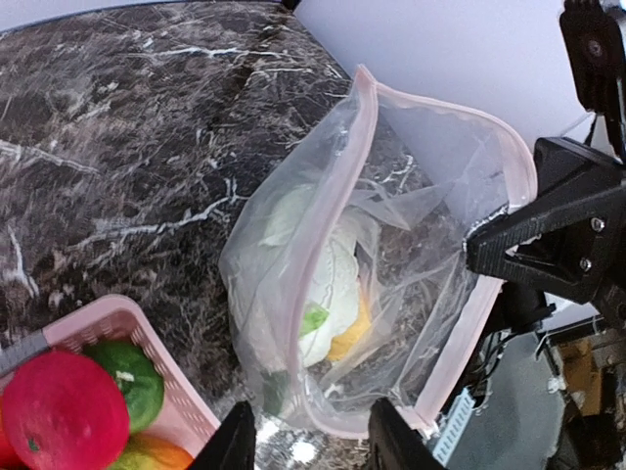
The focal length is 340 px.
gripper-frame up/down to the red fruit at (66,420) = down 4 centimetres
